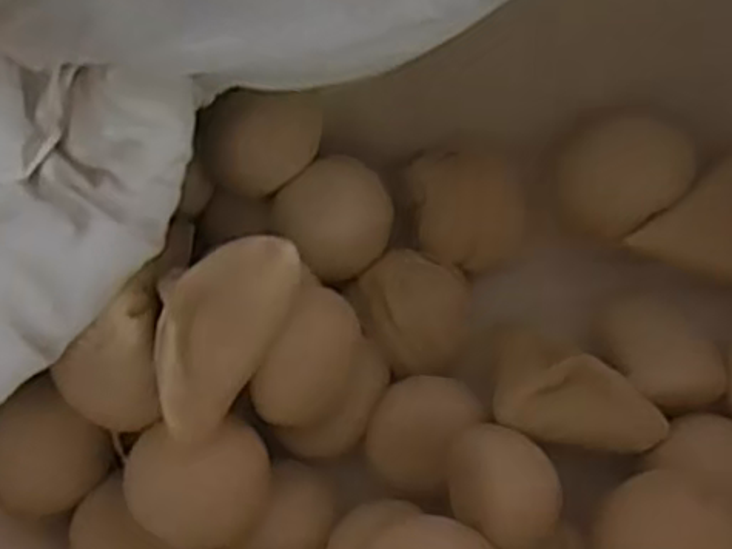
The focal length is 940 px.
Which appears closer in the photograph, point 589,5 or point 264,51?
point 264,51

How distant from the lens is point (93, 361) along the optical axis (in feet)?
1.662

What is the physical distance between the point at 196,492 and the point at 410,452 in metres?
0.127

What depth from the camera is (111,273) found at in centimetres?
49.4

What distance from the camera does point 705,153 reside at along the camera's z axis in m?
0.600

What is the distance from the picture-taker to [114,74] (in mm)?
463

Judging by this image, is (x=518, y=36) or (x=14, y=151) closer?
(x=14, y=151)

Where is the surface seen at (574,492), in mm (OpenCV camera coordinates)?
(126, 132, 559)

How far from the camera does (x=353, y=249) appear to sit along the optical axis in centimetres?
59.7

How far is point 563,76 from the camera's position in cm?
61.1

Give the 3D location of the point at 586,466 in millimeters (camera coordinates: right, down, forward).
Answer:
(135, 118, 565)

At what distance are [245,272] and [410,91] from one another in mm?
197

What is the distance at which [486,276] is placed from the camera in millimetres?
627

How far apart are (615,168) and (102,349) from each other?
0.338 m

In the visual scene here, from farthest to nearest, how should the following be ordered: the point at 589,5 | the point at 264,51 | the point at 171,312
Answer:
1. the point at 589,5
2. the point at 171,312
3. the point at 264,51

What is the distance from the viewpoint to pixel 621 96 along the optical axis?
60.9 centimetres

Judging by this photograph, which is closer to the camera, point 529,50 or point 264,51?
point 264,51

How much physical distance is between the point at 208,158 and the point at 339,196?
3.45 inches

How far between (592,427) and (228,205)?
0.895 ft

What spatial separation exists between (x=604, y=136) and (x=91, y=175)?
1.060 feet

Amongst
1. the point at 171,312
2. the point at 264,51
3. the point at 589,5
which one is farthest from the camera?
the point at 589,5

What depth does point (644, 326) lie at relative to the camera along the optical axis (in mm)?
591

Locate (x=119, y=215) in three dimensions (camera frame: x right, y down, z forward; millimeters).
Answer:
(-127, -30, 494)
